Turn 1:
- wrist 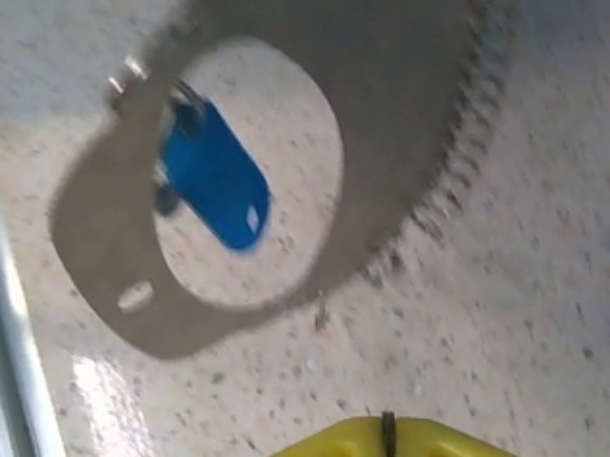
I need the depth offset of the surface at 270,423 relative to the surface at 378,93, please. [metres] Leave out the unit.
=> 0.124
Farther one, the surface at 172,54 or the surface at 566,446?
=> surface at 566,446
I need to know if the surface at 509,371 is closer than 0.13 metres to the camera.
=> No
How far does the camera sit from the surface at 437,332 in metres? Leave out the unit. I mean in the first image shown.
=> 0.280
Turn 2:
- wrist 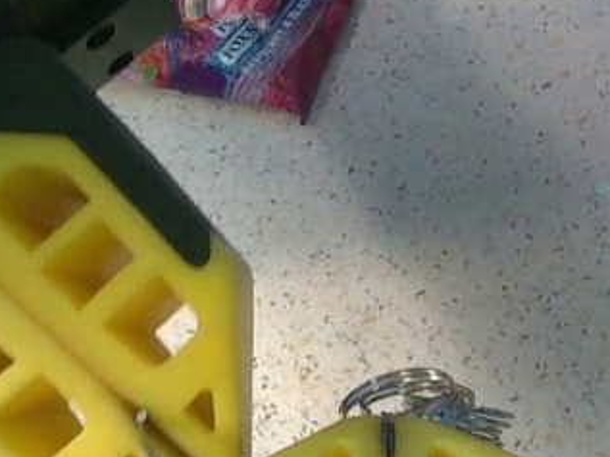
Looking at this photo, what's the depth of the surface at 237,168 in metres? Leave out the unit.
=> 0.378
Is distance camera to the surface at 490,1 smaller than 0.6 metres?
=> Yes
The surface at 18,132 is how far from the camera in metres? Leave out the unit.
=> 0.102
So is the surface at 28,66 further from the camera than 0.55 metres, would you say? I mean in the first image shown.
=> No
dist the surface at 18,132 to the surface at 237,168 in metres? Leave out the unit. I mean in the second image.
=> 0.276
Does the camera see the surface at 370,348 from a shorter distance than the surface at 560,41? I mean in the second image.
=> Yes
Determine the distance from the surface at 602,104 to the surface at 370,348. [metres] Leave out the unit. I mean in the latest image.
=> 0.161
